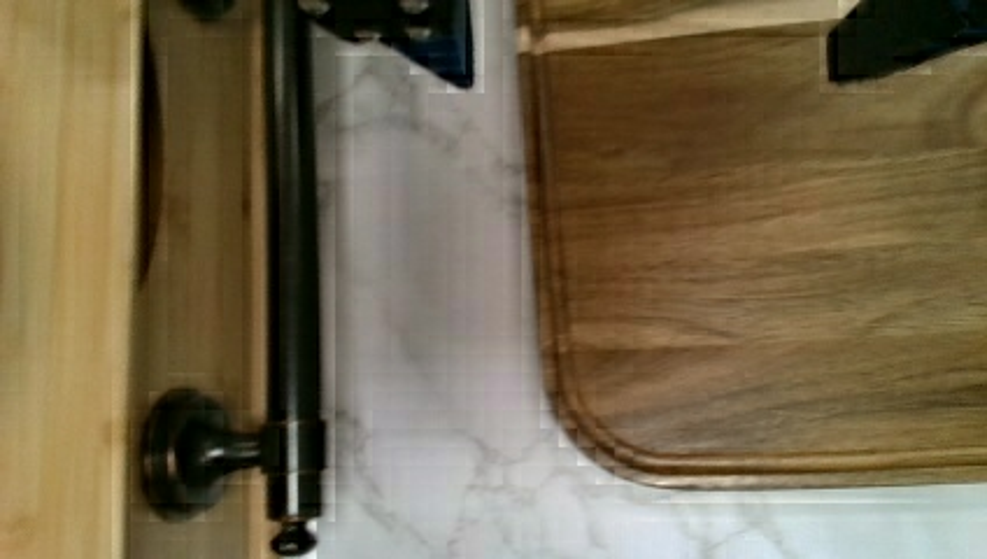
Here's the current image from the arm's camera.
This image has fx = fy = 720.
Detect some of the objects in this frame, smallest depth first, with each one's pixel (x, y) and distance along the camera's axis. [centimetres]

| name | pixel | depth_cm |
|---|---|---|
| black metal bar holder | [189, 448] | 26.6 |
| wooden cutting board | [757, 271] | 33.6 |

